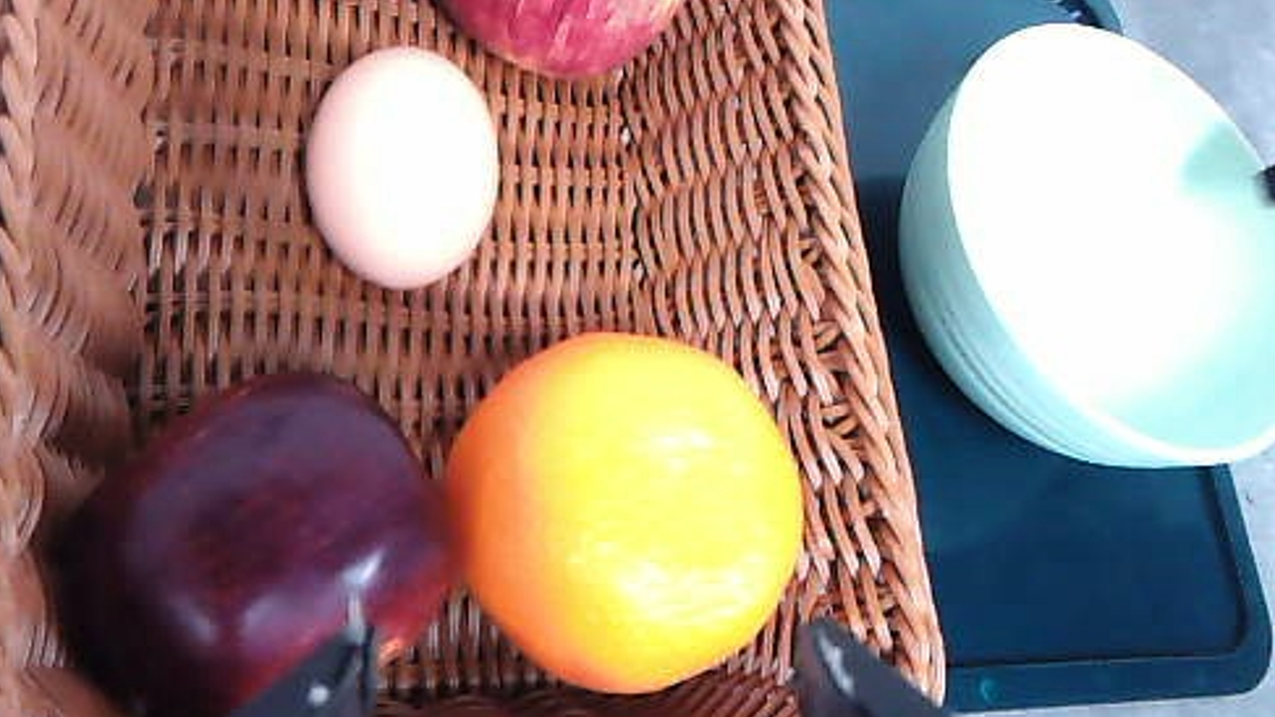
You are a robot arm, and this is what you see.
If this photo were mirrored left-to-right, would the bright orange round fruit at (627, 493) then appear to the left of the egg at (399, 153)?
yes
Which way in the image should the egg at (399, 153) be dragged so it ends up nearer the bright orange round fruit at (627, 493), left or right?
right
To move the basket at (137, 262) away from the middle of the image, do I slide it right or left?
left
